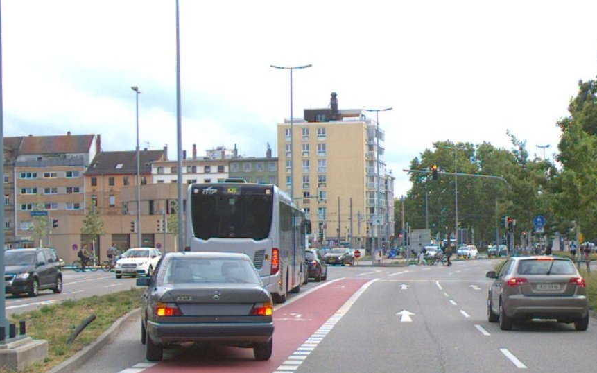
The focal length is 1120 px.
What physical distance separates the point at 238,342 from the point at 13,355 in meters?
2.80

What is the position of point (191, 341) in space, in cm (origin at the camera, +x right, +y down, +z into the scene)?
(-134, 187, 1425)

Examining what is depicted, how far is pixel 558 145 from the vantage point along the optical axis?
3416 cm

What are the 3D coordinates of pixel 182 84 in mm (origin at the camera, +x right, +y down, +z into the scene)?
(-4081, -3438, 40538)

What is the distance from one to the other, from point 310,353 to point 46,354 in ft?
12.8

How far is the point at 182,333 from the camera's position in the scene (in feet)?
46.7

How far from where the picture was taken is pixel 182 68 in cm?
4060

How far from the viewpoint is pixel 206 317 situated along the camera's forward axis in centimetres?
1433

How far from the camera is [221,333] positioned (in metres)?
14.3

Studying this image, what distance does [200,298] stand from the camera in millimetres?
14330

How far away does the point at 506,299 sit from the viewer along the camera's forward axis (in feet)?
71.0

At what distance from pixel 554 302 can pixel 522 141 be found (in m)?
28.5

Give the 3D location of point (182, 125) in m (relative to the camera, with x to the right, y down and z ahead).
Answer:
(-4.07, -2.03, 40.34)

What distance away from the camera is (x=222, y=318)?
14365 mm

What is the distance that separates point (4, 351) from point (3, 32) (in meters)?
3.72

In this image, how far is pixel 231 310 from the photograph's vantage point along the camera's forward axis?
1439 centimetres
